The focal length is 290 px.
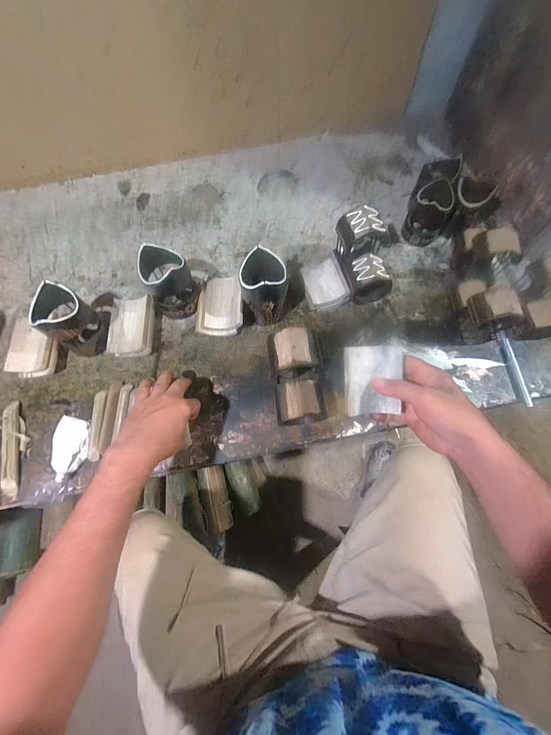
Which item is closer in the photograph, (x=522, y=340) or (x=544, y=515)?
(x=544, y=515)

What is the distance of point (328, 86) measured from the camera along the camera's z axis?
0.663 meters

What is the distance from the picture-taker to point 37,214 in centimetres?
67.0

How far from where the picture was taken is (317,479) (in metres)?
0.950

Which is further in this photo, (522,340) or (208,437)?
(522,340)

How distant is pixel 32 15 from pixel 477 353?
99.0 centimetres

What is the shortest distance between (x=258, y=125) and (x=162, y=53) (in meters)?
0.232

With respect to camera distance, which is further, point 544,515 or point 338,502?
point 338,502

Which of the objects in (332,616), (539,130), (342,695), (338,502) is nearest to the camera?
(342,695)

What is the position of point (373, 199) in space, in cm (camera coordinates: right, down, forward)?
(22.1, -37.9, 65.7)

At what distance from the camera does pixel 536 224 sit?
1.842 ft

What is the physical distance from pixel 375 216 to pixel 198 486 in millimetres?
779

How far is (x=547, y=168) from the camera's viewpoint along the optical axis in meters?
0.517

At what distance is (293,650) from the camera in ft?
1.302

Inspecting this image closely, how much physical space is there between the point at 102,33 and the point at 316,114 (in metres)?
0.449

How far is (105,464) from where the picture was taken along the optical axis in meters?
0.318

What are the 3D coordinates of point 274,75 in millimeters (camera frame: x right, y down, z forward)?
(-1, -634, 631)

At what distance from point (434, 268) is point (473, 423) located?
1.354 ft

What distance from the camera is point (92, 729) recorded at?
704mm

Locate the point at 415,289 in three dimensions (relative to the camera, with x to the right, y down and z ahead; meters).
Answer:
(0.278, -0.155, 0.576)

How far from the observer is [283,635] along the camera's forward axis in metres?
0.423

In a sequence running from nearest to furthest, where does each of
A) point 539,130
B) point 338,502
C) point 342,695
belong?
point 342,695
point 539,130
point 338,502

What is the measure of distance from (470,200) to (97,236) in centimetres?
78.1
